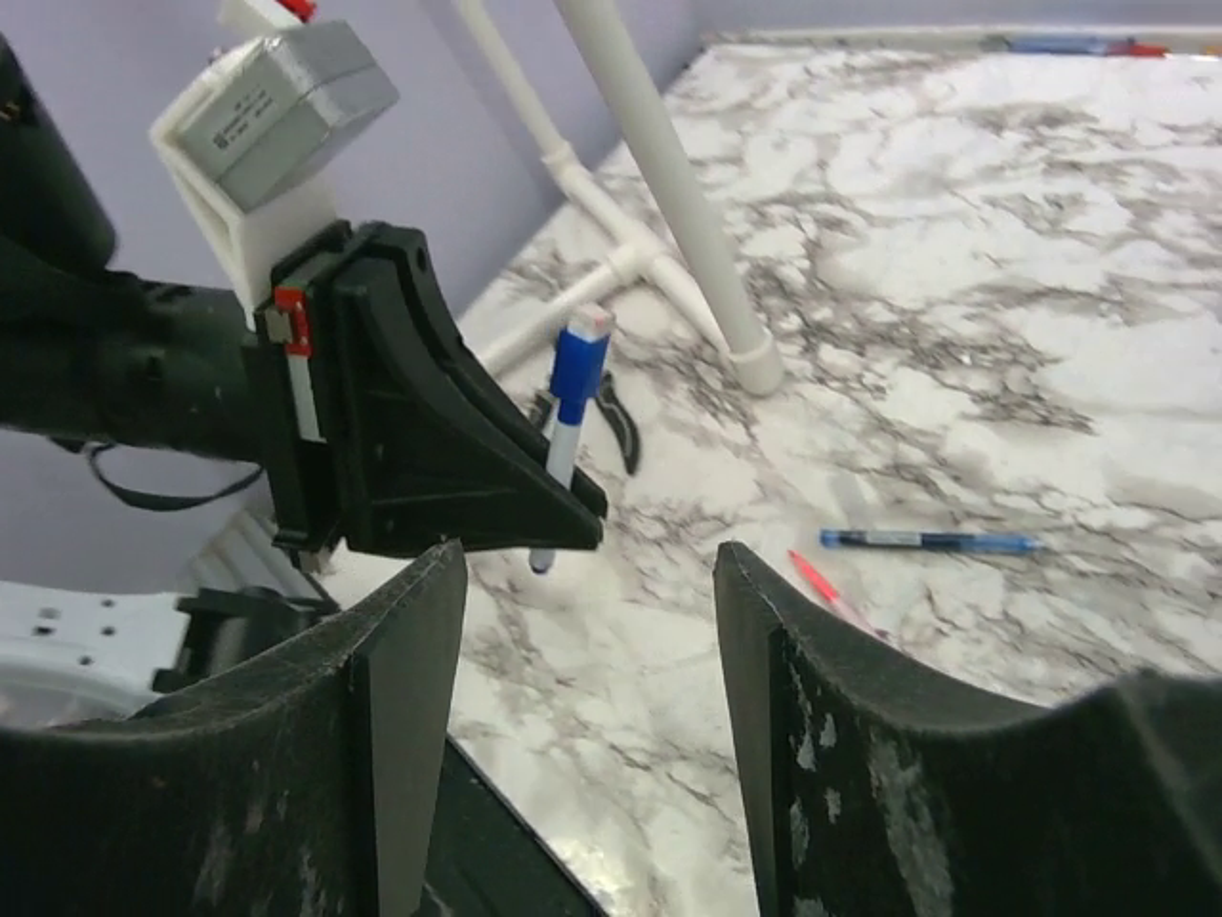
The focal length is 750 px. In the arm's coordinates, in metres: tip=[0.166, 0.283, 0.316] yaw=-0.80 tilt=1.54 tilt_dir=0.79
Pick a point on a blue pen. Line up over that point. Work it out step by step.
Blue pen: pixel (961, 543)
Going straight down, the gripper lands at: (860, 845)
Error right in the picture ≈ 0.087 m
Error up in the picture ≈ 0.144 m
Picture right, in the arm's axes = (cos(yaw), sin(yaw)) = (cos(-0.80), sin(-0.80)) = (0.697, -0.717)
Picture up, in the arm's axes = (-sin(yaw), cos(yaw)) = (0.717, 0.697)
Move = error right × picture right + error up × picture up = 0.087 × (0.697, -0.717) + 0.144 × (0.717, 0.697) = (0.164, 0.038) m
Target = tip + move = (0.166, 0.283) + (0.164, 0.038) = (0.330, 0.321) m
Distance to move = √(0.164² + 0.038²) = 0.168 m
Lined up before moving (within 0.02 m)? 0.168 ≥ 0.02, so no
